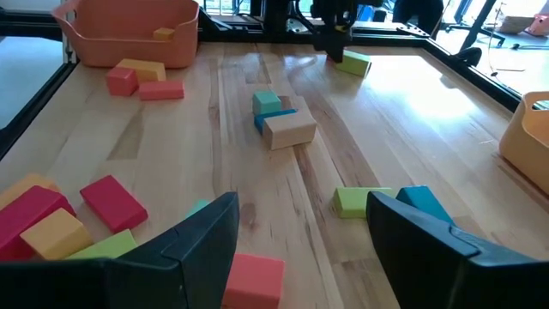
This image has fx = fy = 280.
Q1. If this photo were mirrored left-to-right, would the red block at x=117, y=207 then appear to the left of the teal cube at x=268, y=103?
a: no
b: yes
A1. a: no

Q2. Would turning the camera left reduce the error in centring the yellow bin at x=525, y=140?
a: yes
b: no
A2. b: no

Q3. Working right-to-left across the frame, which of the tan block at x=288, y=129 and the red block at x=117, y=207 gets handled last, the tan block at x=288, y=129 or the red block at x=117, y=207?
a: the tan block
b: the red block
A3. b: the red block

